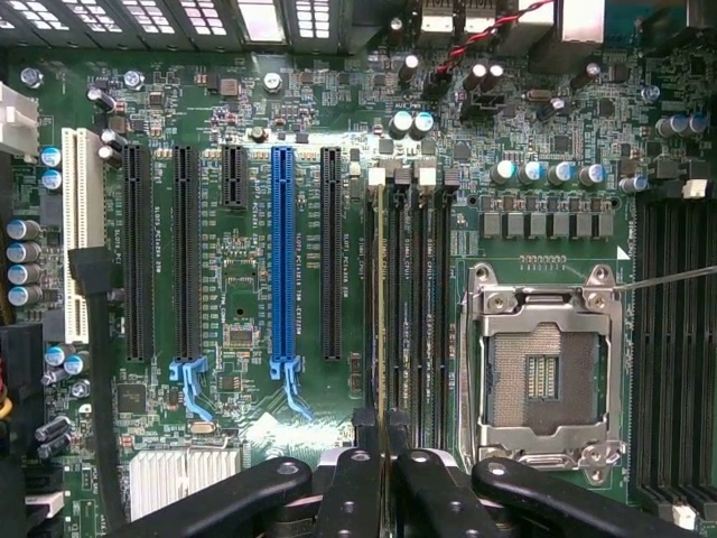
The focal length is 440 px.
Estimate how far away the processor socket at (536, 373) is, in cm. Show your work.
Physical span ~ 7.1 cm
Endpoints: (471, 375), (621, 372)
Apparent span = sqrt((621 - 471)**2 + (375 - 372)**2) = 150 px
Distance = focal length * physical span / apparent span = 440 * 7.1 / 150 = 20.8 cm
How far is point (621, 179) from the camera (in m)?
0.200
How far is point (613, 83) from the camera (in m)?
0.199
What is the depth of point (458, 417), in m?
0.197
